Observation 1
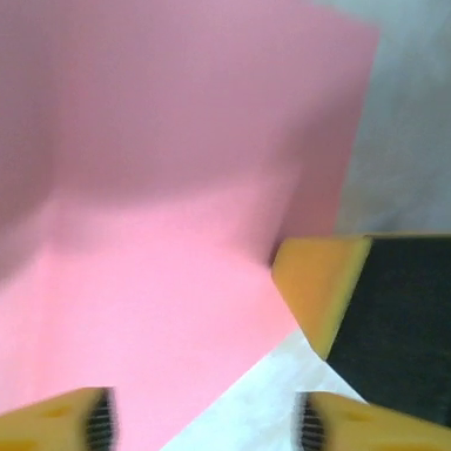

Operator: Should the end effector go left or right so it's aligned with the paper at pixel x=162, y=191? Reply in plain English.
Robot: Left, that's it.
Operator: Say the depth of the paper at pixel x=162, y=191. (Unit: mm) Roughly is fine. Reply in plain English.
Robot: It's roughly 137 mm from the lens.
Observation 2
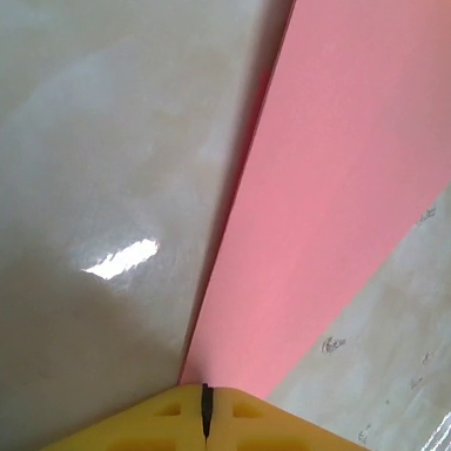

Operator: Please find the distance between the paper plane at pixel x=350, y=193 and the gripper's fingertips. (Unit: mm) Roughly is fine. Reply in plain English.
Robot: I estimate 61 mm.
